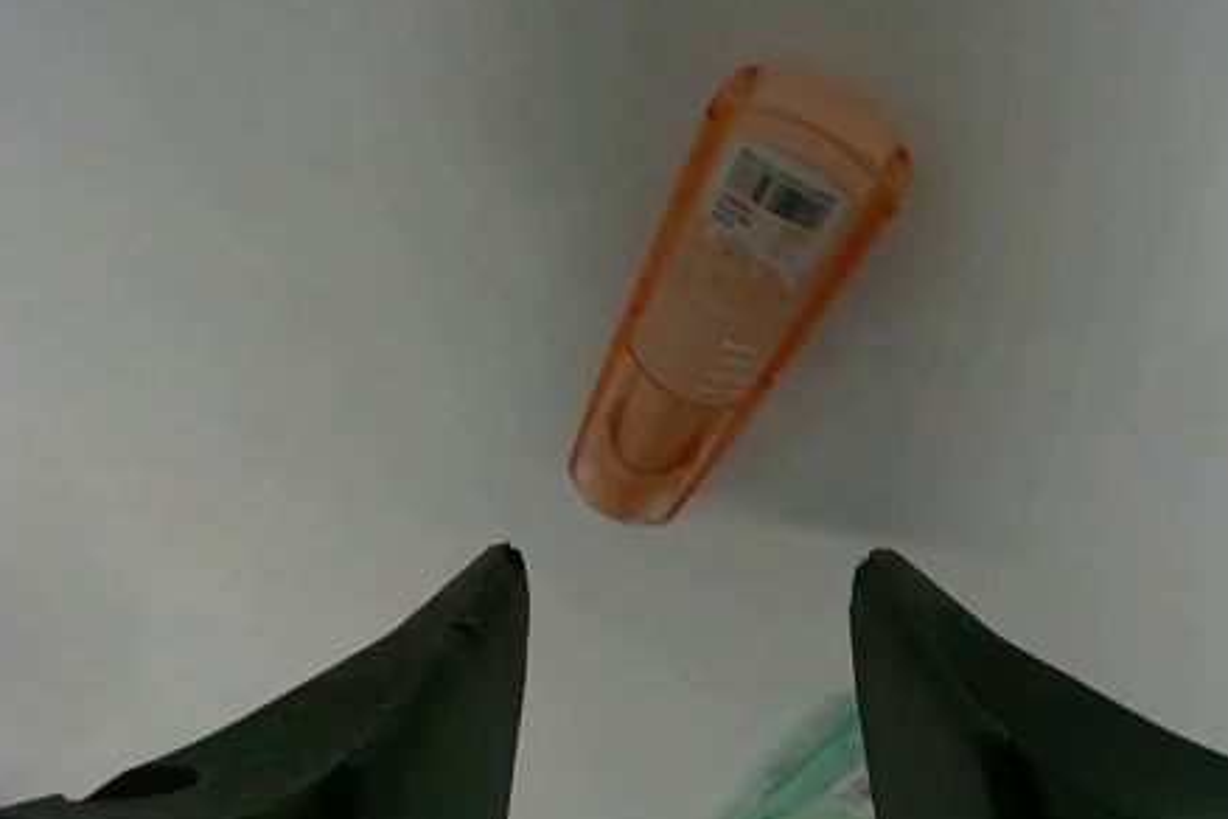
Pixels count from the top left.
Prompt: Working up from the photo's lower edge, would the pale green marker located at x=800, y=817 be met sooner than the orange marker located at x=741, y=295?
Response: yes

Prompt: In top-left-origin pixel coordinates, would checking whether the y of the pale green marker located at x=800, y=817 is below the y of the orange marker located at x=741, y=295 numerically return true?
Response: no

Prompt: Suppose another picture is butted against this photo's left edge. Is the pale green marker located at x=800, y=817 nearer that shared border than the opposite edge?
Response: no

